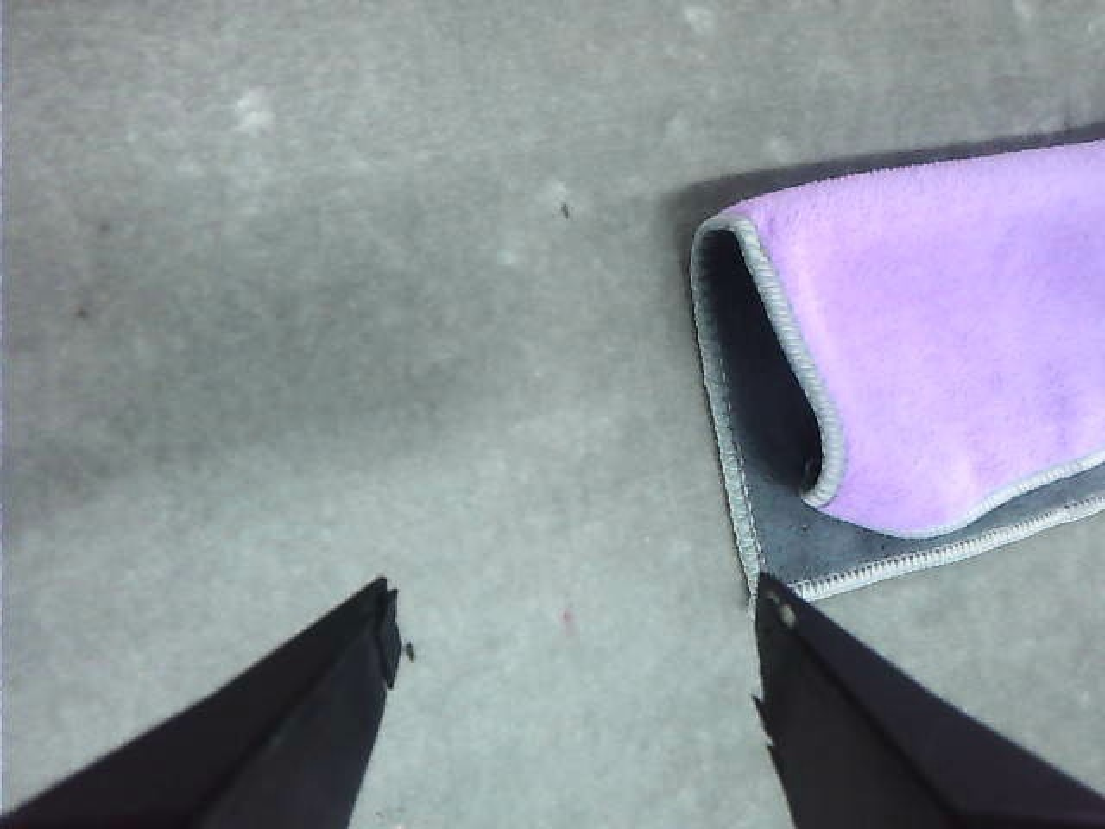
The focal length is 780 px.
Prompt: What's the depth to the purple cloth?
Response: ~24.3 cm

